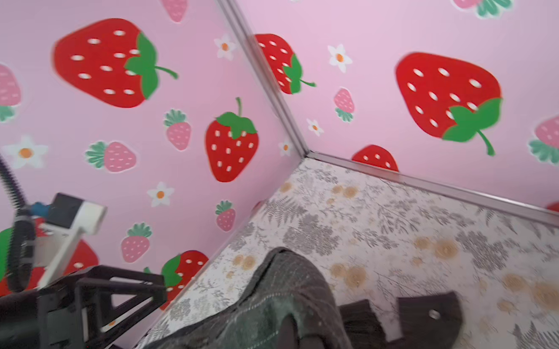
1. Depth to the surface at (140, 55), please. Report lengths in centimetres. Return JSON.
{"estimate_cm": 64.7}
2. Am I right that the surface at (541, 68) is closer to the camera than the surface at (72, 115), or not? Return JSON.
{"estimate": true}
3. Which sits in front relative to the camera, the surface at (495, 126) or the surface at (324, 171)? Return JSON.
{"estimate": "surface at (495, 126)"}
